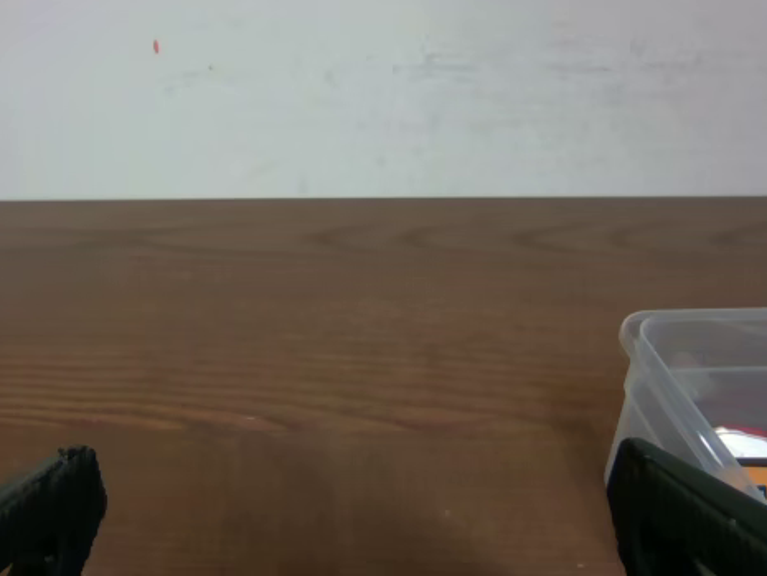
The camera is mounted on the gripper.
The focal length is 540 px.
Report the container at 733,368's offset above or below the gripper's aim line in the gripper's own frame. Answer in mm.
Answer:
The gripper should go 84 millimeters down.
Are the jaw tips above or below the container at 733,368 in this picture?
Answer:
In the picture, the jaw tips are below the container at 733,368.
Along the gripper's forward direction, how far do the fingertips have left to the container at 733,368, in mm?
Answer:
148 millimeters from the fingertips.
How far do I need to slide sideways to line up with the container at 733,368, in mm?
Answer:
Something like 194 millimeters to the right.
